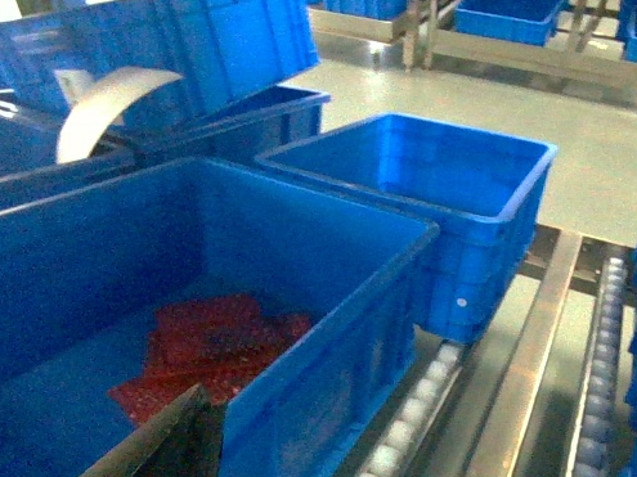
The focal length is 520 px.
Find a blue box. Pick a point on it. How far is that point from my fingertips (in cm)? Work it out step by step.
Where the fingertips would meet: pixel (435, 407), depth ≈ 10.0 cm
Blue box: pixel (238, 35), depth ≈ 78.2 cm
Ahead = object depth - fingertip depth = 78.2 - 10.0 = 68.2 cm
Right of the fingertips ≈ -23.8 cm
Down from the fingertips ≈ -40.9 cm
Distance = sqrt(ahead^2 + right^2 + down^2) = sqrt(68.2^2 + (-23.8)^2 + (-40.9)^2) = 83.0 cm
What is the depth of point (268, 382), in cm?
29.4
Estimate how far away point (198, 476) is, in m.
0.087
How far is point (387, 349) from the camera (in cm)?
49.6
